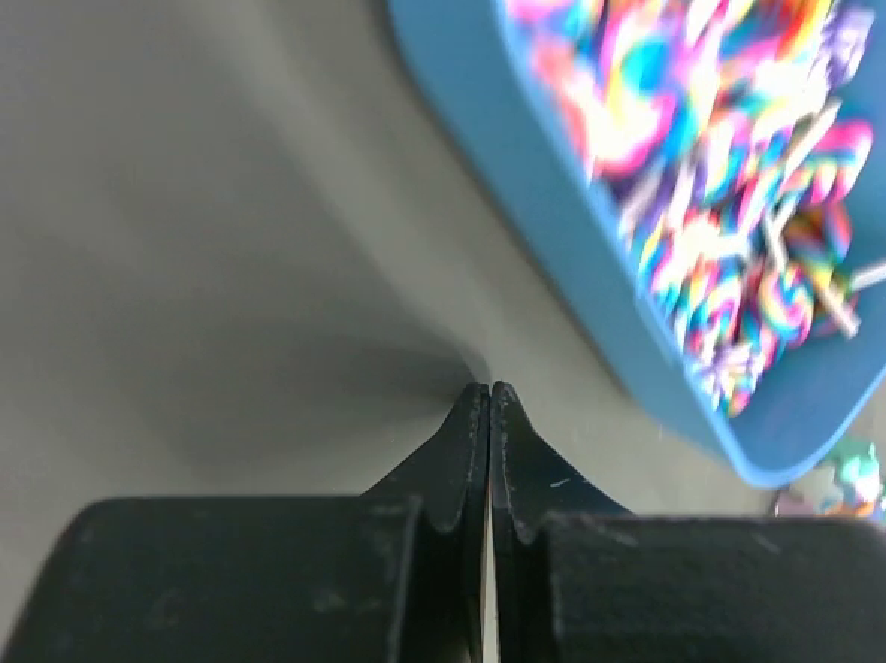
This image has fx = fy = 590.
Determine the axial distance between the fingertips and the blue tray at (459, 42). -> About 1.3 centimeters, forward only.
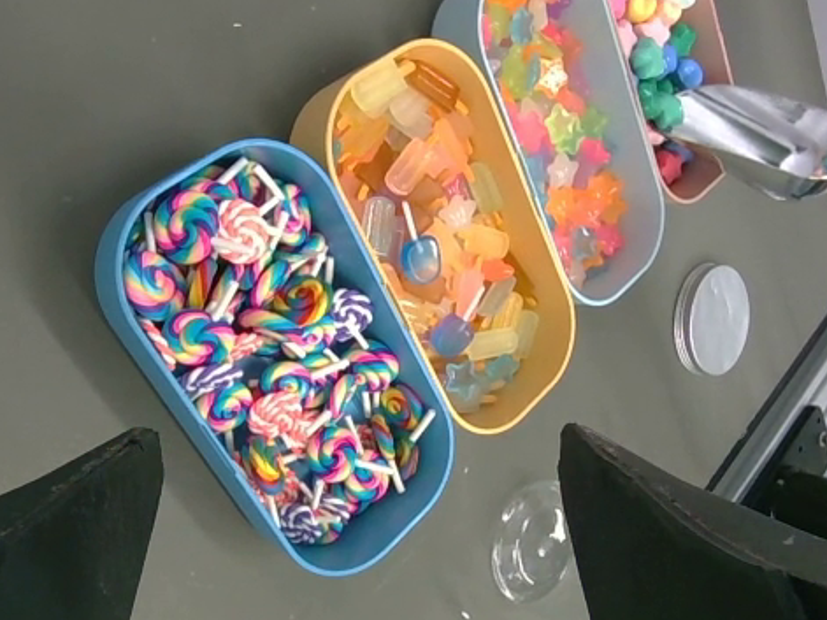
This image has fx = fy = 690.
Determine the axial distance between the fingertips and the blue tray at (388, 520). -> About 7.1 centimeters, forward only.
